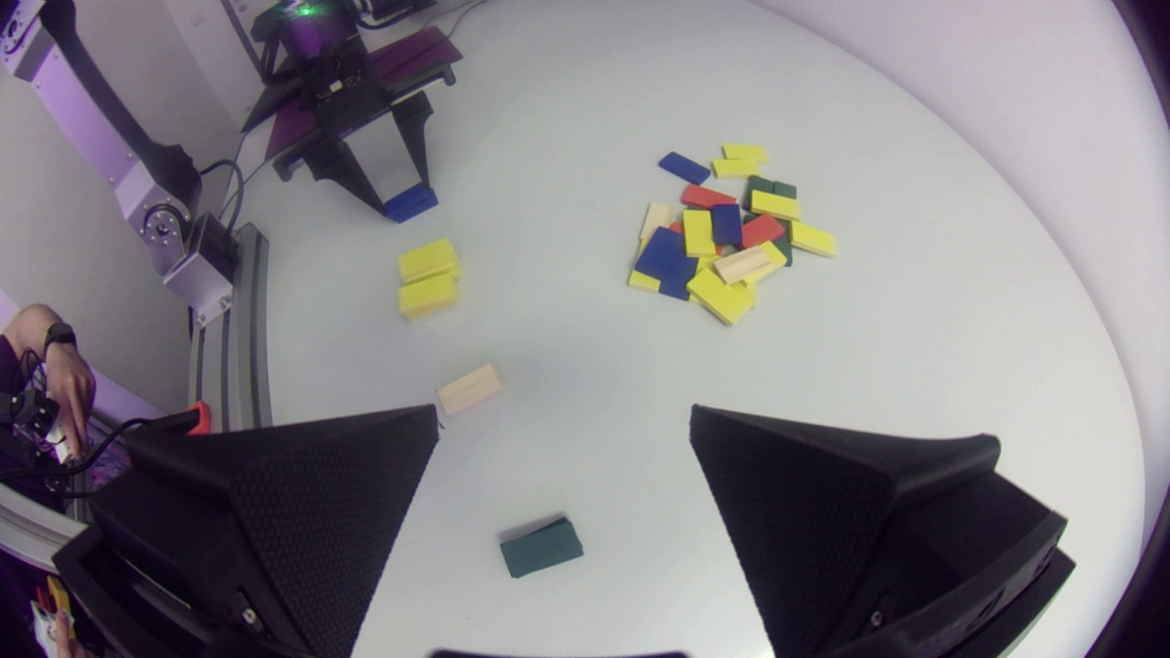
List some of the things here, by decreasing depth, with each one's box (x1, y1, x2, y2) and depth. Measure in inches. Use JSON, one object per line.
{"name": "yellow block", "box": [722, 143, 769, 162], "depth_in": 13.7}
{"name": "yellow block", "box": [712, 159, 760, 178], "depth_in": 13.2}
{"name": "red block", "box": [681, 185, 738, 210], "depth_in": 12.7}
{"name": "yellow block", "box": [750, 190, 801, 221], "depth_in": 11.9}
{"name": "yellow block", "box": [399, 239, 460, 283], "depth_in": 11.7}
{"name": "yellow block", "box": [682, 209, 717, 257], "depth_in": 11.7}
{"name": "red block", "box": [740, 214, 785, 249], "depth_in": 11.4}
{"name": "yellow block", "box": [399, 273, 458, 320], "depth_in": 11.3}
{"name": "yellow block", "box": [792, 223, 837, 258], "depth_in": 11.1}
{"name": "yellow block", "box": [687, 270, 750, 324], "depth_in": 10.3}
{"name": "dark green block", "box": [501, 517, 583, 578], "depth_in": 7.9}

